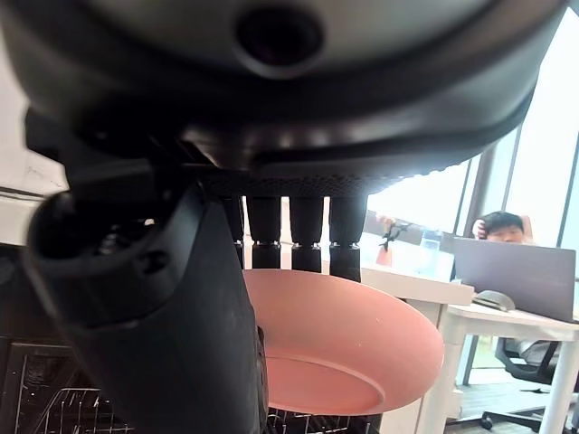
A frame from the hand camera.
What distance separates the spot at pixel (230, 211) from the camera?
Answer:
10.3cm
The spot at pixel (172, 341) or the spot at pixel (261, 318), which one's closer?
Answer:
the spot at pixel (172, 341)
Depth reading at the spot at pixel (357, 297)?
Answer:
12.6cm
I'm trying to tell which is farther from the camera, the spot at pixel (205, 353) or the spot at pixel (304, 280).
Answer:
the spot at pixel (304, 280)
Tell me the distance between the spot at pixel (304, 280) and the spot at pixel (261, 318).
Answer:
2.5cm
